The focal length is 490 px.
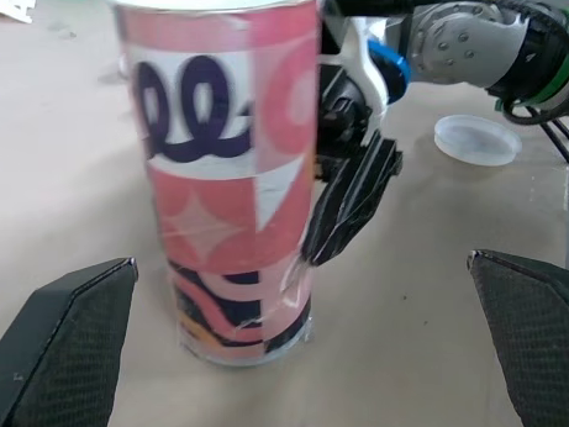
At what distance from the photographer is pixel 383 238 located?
28.2cm

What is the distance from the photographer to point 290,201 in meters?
0.167

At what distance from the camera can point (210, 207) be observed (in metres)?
0.157

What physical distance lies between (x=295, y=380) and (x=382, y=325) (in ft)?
0.173

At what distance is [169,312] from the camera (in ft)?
0.723

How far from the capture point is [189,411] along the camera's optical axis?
184 mm

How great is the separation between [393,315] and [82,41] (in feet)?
1.402

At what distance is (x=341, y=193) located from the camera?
208 mm

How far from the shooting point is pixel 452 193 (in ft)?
1.090

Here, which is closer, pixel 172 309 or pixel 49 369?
pixel 49 369

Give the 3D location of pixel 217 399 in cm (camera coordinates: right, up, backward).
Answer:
(-2.7, -7.4, -18.9)

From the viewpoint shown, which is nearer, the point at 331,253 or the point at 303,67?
the point at 303,67

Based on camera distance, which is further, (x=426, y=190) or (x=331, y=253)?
(x=426, y=190)

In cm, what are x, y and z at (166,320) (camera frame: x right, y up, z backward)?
(-5.4, -4.8, -21.7)

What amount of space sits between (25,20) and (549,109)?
1.688 ft

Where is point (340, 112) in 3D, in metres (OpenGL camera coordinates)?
(0.026, 0.048, -0.235)

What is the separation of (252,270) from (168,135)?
2.26 inches

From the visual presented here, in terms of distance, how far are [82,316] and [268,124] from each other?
0.286 ft

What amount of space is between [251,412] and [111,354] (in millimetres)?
115

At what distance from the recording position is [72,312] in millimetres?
72

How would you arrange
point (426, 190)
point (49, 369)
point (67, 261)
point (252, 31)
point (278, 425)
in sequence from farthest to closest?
point (426, 190)
point (67, 261)
point (278, 425)
point (252, 31)
point (49, 369)

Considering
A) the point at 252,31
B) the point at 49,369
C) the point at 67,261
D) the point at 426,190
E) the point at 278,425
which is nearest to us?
the point at 49,369

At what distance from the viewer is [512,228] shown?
0.307 m
